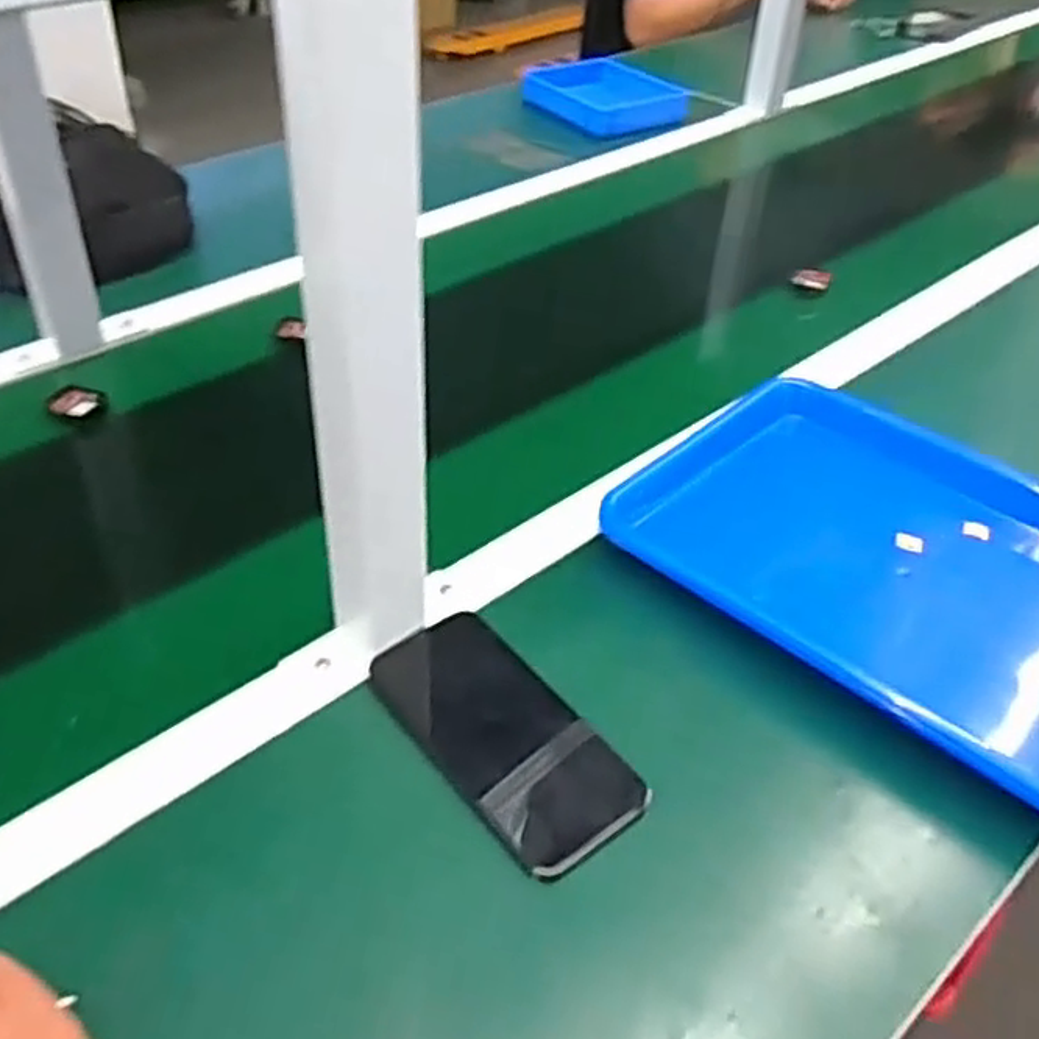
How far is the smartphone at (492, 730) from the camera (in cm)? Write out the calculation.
Edges: (416, 632), (604, 846)
Physical span across the line of sight ≈ 15.5 cm
Span in the image = √((604 − 416)² + (846 − 632)²) = 285 px
Focal length ≈ 980 px
Depth = focal length × physical span ÷ span in the image = 980 × 15.5 ÷ 285 = 53.3 cm
